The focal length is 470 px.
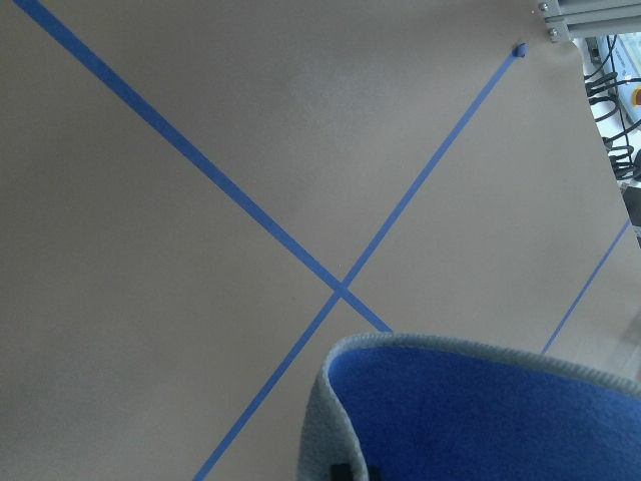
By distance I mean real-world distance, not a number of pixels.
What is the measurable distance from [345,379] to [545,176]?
1.670 ft

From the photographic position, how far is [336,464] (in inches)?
5.98

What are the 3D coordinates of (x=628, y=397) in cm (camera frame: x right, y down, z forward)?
(11.1, 5.6, 16.8)

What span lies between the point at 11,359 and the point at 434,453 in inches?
11.06

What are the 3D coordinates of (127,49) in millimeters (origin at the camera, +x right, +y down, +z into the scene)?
(-126, -126, 303)

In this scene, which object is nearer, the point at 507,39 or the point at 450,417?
the point at 450,417

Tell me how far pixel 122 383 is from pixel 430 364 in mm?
266

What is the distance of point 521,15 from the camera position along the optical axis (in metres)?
0.495

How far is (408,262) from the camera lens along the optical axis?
0.495 meters

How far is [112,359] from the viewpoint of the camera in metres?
0.348

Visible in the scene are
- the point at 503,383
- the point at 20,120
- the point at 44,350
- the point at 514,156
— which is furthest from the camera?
the point at 514,156

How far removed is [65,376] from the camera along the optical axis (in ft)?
1.091

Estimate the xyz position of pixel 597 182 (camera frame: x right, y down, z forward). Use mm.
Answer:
(397, -87, 667)

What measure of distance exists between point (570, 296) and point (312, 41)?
1.846 feet

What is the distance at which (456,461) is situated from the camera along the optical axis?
0.187m

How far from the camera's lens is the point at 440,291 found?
535 mm

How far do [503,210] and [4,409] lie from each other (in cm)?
52.3

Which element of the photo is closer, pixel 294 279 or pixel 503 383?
pixel 503 383

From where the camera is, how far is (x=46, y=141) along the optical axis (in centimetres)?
29.1

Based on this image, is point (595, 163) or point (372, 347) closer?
point (372, 347)

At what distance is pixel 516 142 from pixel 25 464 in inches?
22.08

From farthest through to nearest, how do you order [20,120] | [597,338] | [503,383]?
1. [597,338]
2. [20,120]
3. [503,383]

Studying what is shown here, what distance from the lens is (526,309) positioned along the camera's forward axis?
646 millimetres
